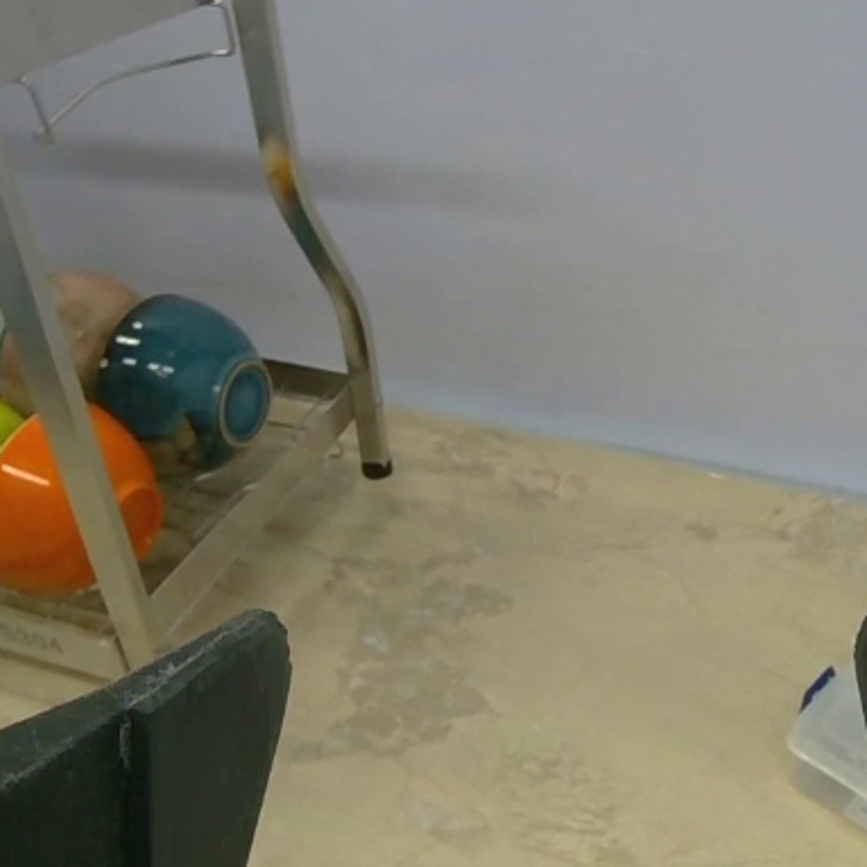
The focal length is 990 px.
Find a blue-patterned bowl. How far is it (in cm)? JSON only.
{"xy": [179, 379], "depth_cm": 60.7}
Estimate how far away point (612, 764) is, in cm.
54.2
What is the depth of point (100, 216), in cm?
84.6
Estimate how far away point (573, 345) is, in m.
0.77
